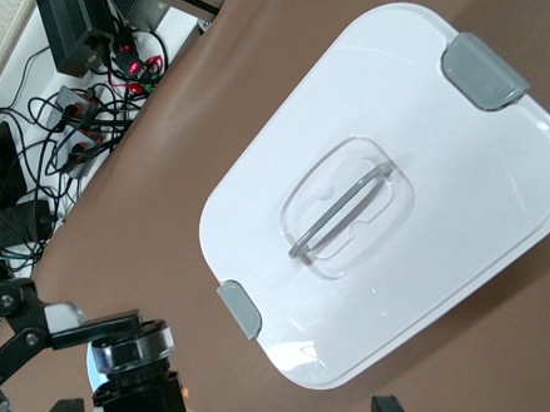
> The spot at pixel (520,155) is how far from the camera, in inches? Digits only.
14.0
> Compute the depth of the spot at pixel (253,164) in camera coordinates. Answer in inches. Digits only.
19.2
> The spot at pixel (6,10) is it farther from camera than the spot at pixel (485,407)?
yes
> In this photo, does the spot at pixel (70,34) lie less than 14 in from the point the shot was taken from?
no
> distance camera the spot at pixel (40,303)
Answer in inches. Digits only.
7.3
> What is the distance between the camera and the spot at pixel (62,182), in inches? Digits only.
37.0
